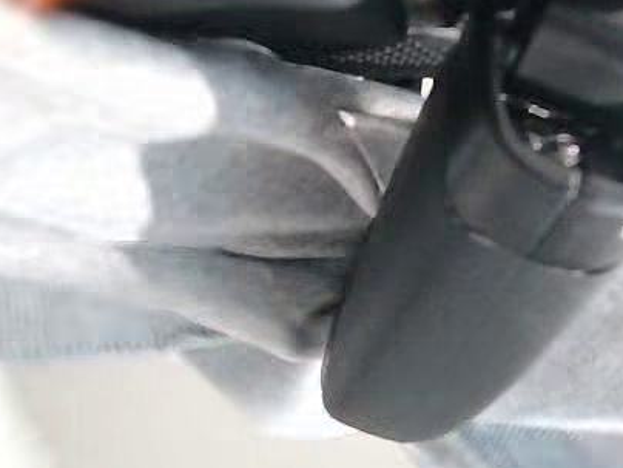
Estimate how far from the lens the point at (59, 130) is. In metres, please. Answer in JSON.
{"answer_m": 0.070}
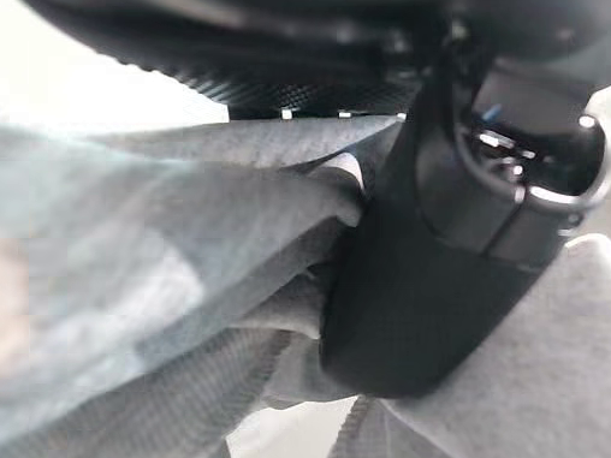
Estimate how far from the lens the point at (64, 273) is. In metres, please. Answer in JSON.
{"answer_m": 0.059}
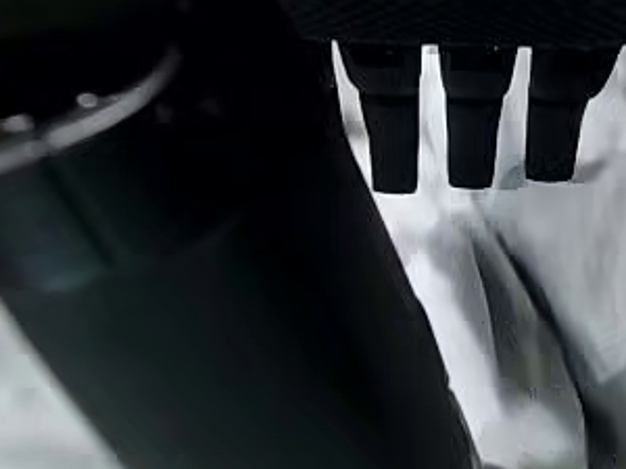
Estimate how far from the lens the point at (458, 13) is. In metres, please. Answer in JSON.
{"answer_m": 0.065}
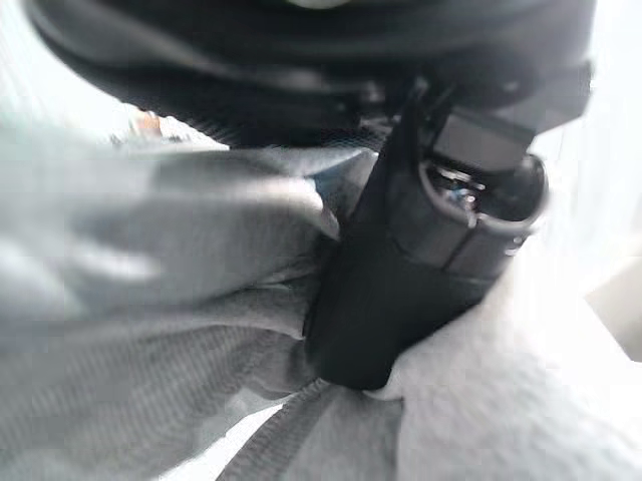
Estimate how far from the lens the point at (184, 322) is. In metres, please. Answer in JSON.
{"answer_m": 0.063}
